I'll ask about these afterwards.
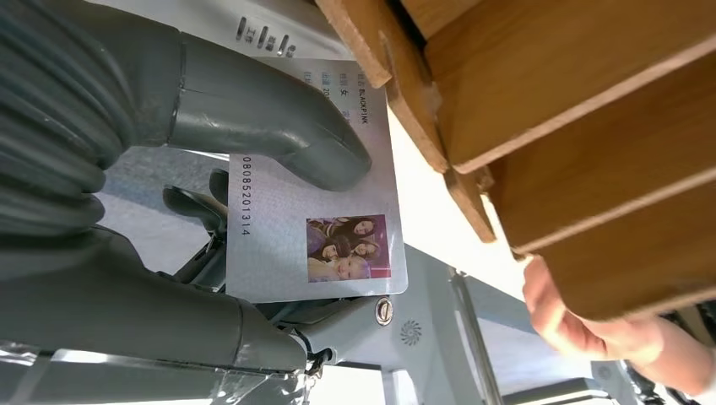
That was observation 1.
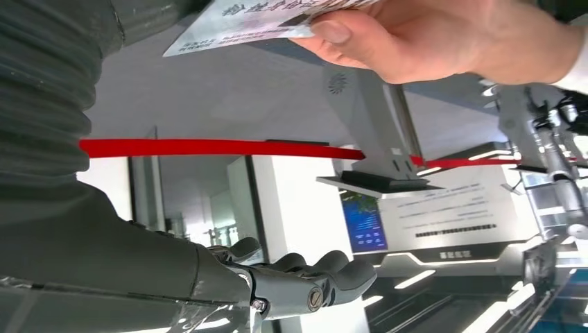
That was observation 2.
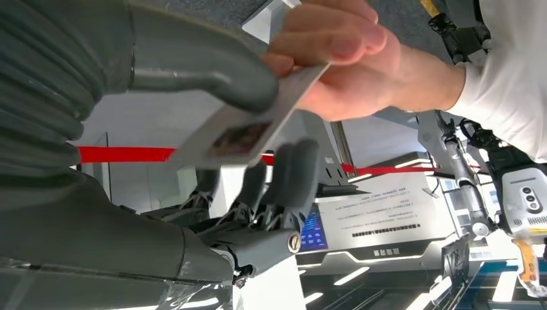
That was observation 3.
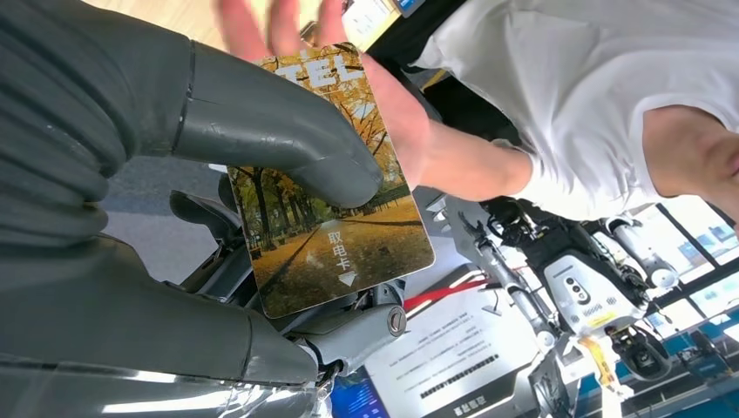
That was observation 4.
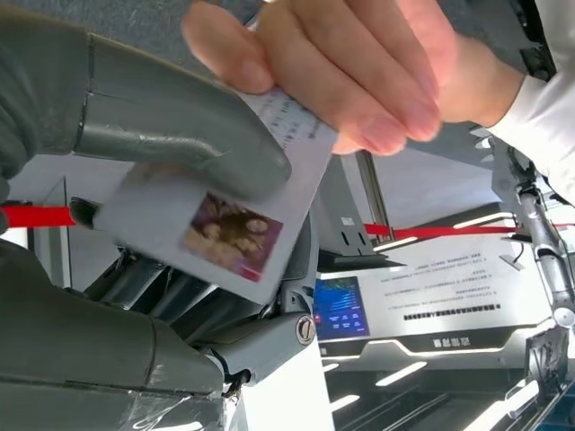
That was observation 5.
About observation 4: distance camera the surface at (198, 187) 1.76m
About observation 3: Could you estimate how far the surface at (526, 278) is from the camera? 1.44m
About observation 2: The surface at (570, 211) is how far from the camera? 1.55m
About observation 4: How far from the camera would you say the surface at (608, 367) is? 1.65m
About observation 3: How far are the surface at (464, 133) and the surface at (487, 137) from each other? 0.16m
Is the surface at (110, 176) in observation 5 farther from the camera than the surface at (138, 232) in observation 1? yes
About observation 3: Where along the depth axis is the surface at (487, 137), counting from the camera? 1.56m
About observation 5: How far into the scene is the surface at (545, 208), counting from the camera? 1.76m
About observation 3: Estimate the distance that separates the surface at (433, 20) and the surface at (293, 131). 1.19m
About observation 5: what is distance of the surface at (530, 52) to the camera 0.78m
